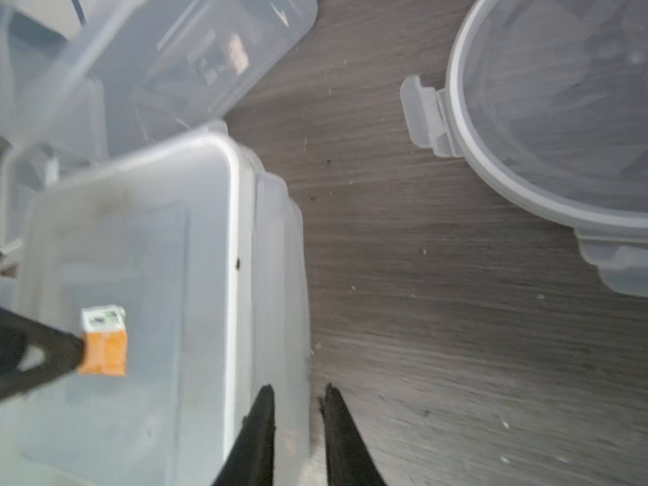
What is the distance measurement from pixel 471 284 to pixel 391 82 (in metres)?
0.13

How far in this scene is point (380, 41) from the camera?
0.19m

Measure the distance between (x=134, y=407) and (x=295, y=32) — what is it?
0.26m

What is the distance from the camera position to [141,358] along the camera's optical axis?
0.12 meters

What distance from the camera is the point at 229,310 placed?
10.1 centimetres

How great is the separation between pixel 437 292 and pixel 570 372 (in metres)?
0.06

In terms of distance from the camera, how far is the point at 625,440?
11.5 centimetres

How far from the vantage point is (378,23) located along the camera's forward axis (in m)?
0.19

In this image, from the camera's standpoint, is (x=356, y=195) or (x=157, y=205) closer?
(x=157, y=205)

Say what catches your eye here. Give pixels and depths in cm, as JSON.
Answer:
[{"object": "round lid", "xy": [581, 105], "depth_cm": 13.9}]

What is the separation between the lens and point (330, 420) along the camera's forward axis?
7.7cm

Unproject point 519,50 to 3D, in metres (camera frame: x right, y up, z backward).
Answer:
(0.105, 0.097, -0.153)

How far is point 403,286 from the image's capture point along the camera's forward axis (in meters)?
0.16

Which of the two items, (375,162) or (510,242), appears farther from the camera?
(375,162)

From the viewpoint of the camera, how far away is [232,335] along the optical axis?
98mm

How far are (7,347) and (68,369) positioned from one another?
0.093 feet

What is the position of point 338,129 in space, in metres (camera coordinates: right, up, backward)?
(0.010, 0.074, -0.191)
